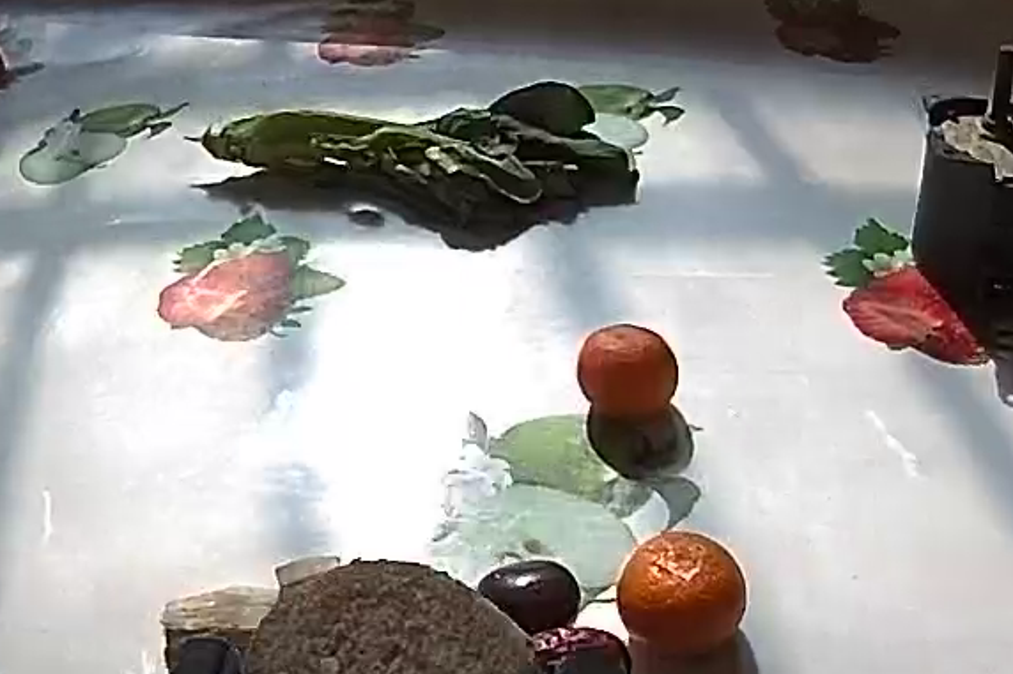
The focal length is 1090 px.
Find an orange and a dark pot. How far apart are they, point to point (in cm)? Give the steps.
Orange: at (686, 598), depth ≈ 25.1 cm
Dark pot: at (982, 239), depth ≈ 34.3 cm
Offset in the image plane ≈ 17.3 cm
Depth offset = 34.3 − 25.1 = 9.2 cm
Straight-line distance = √(offset in the image plane² + depth offset²) = √(17.3² + 9.2²) = 19.6 cm
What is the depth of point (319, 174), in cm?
48.6
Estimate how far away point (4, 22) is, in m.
0.705
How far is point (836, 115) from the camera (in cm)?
47.7
